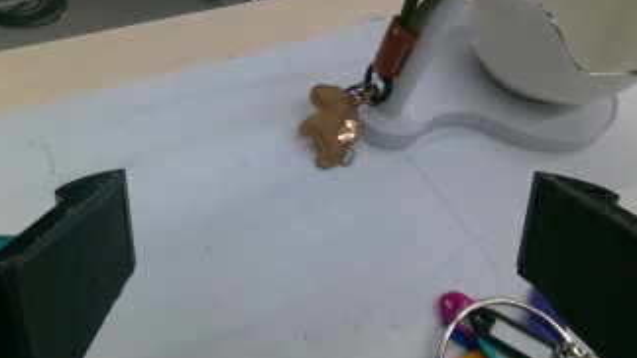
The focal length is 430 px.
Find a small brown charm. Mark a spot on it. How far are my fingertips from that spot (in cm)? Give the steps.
Where the fingertips would meet: pixel (319, 195), depth ≈ 11.4 cm
Small brown charm: pixel (331, 124), depth ≈ 28.4 cm
Ahead = object depth − fingertip depth = 28.4 − 11.4 = 17.0 cm
Right of the fingertips ≈ 2.2 cm
Down from the fingertips ≈ -3.6 cm
Straight-line distance = √(ahead² + right² + down²) = √(17.0² + 2.2² + (-3.6)²) = 17.5 cm
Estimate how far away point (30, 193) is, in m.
0.24
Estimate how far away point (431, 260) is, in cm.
25.7
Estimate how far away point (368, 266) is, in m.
0.25
